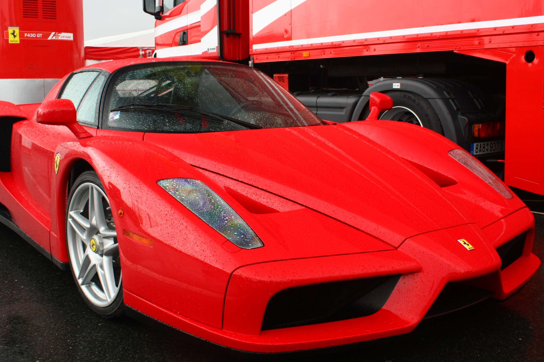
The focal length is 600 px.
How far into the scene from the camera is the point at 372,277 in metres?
1.89

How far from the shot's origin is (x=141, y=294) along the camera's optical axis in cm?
209

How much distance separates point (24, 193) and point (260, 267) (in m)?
2.03

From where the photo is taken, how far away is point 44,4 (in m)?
11.1

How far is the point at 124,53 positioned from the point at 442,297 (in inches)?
575

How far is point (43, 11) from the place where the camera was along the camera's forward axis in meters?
11.1

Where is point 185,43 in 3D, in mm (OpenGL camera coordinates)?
(-1058, 1680, -7249)

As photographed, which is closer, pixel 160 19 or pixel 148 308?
pixel 148 308

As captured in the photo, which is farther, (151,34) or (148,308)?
(151,34)

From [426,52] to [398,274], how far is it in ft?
11.3

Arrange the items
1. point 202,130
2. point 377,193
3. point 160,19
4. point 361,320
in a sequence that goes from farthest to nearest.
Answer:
point 160,19
point 202,130
point 377,193
point 361,320

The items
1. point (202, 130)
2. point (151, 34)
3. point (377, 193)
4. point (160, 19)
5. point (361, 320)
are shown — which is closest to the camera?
point (361, 320)

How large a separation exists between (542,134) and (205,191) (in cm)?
294

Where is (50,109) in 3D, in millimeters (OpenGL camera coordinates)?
(-961, 311, -2573)

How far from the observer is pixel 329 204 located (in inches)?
85.5

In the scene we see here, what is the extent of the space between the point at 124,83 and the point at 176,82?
0.85 ft

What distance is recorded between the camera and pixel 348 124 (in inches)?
135

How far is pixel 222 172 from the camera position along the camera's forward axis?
7.63 ft

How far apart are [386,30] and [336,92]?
129cm

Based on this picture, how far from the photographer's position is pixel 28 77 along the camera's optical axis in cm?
1123

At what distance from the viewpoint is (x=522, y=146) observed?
14.0ft

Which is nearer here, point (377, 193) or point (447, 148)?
point (377, 193)

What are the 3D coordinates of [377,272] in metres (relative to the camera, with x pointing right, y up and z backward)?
(0.33, -0.29, -1.89)
